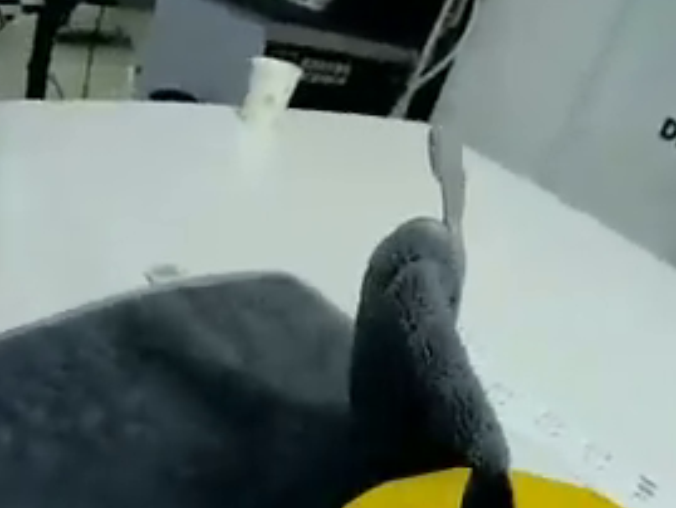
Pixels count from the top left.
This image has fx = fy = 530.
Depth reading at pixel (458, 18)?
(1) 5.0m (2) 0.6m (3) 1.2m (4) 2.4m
4
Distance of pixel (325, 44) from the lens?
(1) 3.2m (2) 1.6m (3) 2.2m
3
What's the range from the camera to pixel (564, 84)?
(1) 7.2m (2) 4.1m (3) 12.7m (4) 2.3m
4
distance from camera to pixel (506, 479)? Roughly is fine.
0.1m
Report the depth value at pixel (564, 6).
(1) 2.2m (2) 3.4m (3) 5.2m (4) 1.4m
1
